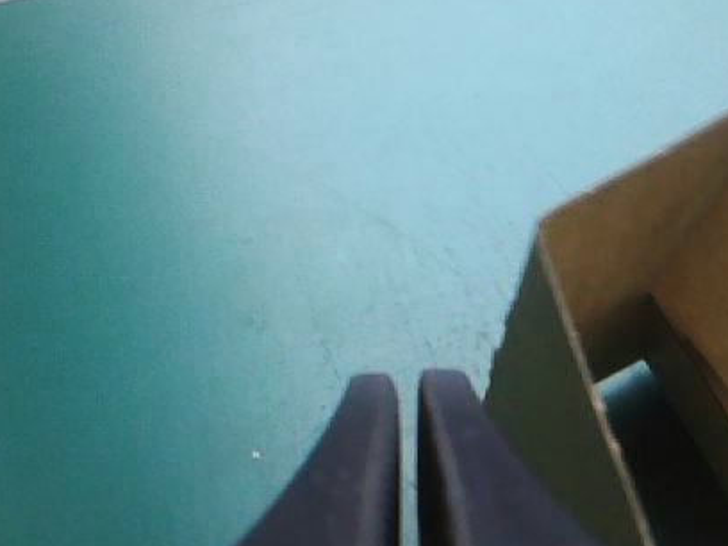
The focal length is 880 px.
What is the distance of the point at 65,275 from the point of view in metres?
0.47

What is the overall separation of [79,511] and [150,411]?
2.03 inches

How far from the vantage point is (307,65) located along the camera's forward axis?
0.55 metres

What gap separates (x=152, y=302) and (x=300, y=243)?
0.08m

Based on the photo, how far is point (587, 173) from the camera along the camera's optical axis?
0.50 m

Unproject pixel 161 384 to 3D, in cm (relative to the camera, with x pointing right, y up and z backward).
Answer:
(-9.7, -5.3, -43.5)

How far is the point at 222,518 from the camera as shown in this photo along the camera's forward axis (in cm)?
39.9

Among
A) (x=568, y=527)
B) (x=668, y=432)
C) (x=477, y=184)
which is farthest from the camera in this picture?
(x=477, y=184)

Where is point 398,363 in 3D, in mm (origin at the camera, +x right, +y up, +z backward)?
(17, -44, -437)

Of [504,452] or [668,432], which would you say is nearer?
[504,452]

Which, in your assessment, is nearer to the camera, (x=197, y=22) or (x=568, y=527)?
(x=568, y=527)

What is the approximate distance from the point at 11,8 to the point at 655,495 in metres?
0.49

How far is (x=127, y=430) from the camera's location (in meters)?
0.42

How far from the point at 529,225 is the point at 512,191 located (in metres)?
0.02

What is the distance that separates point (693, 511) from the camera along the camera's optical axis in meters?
0.40

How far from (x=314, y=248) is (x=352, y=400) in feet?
1.22

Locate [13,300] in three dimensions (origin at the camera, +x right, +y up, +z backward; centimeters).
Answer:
(-17.8, -1.3, -46.3)

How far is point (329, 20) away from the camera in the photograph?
574 mm

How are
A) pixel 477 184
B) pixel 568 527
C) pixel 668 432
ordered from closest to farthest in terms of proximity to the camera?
1. pixel 568 527
2. pixel 668 432
3. pixel 477 184

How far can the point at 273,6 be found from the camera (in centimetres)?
58.3

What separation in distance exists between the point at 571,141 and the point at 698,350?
0.579ft

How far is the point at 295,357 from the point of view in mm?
441

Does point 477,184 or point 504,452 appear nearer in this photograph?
point 504,452
